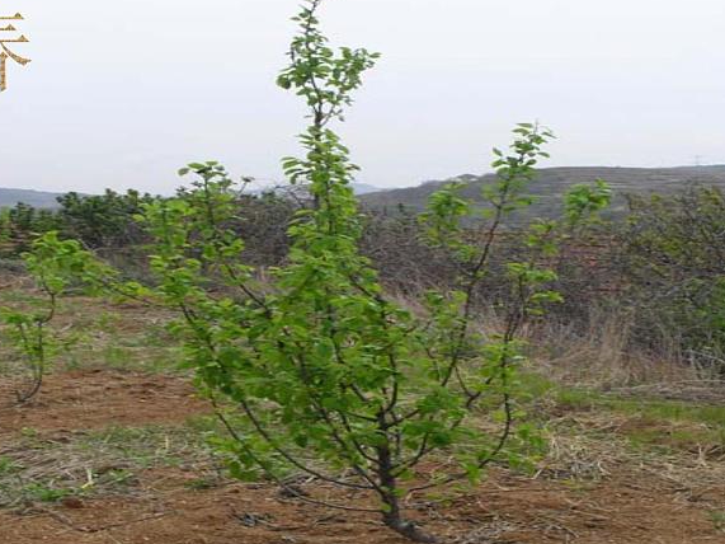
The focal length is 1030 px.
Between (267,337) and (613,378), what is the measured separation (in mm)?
4398

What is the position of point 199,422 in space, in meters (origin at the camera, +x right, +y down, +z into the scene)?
(-0.89, 0.83, 5.70)

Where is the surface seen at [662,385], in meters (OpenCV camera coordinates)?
(2.00, 0.76, 6.78)

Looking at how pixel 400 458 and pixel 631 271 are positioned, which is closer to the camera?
pixel 400 458

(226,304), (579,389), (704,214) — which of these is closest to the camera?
(226,304)

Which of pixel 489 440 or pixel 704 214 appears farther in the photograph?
pixel 704 214

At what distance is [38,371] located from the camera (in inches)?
274

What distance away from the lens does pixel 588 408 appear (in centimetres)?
623

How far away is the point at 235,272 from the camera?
3.54 metres

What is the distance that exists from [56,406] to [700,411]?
12.7 ft

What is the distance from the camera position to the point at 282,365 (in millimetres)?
3160

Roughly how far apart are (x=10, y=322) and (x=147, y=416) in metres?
0.92

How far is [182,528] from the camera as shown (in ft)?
13.0

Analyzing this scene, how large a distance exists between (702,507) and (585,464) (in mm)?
713

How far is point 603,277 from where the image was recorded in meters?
9.24

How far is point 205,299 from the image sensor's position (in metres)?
3.37

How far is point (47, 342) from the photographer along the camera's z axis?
633 centimetres

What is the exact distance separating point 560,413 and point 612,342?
5.97 feet

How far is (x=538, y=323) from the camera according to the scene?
906 cm

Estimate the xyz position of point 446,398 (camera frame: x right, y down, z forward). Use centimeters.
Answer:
(27, 41, 336)

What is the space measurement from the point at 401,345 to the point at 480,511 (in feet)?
4.16

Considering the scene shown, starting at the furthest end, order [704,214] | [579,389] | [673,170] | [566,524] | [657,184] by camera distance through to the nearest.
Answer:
[673,170] > [657,184] > [704,214] > [579,389] > [566,524]

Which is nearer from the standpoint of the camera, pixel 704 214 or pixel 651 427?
pixel 651 427
